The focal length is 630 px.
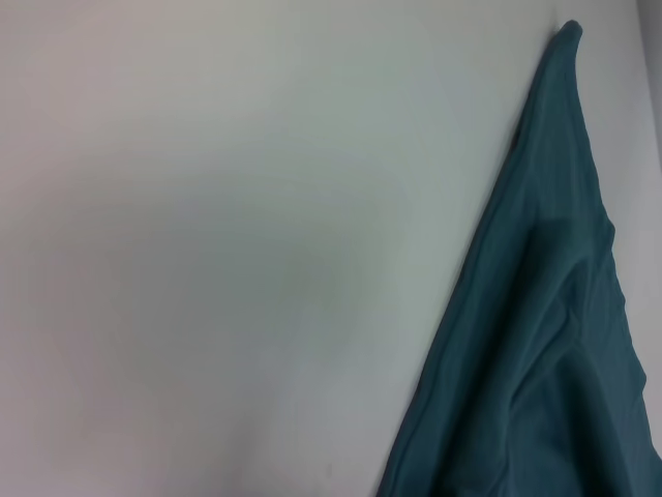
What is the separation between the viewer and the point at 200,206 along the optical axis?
0.14m

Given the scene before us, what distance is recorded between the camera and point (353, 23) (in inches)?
7.89

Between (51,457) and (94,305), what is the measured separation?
26mm

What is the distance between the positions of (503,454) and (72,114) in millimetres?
207

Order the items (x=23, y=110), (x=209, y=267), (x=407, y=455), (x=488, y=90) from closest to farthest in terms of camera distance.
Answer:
1. (x=23, y=110)
2. (x=209, y=267)
3. (x=407, y=455)
4. (x=488, y=90)

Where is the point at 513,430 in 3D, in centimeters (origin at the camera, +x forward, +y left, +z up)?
(28.5, -8.5, -8.0)

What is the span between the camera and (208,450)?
13.8 centimetres

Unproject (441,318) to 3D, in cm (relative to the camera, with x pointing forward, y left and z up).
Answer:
(24.8, -4.6, -2.6)

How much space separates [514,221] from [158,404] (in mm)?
232

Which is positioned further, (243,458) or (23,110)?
(243,458)

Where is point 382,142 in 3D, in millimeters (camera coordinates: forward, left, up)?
(214, -20, 38)

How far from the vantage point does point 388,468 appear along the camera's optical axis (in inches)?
8.08

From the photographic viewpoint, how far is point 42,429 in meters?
0.11

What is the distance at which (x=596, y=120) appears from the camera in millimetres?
520

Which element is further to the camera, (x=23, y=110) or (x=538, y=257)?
(x=538, y=257)

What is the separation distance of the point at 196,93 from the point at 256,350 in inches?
2.42

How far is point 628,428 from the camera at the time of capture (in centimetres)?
55.5

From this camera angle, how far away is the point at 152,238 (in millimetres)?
128

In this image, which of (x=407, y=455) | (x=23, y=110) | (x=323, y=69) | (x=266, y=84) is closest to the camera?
(x=23, y=110)

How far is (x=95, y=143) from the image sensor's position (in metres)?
0.12

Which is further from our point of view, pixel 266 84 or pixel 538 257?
pixel 538 257

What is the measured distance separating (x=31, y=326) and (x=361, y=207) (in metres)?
0.12

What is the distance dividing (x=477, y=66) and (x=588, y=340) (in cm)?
24.2
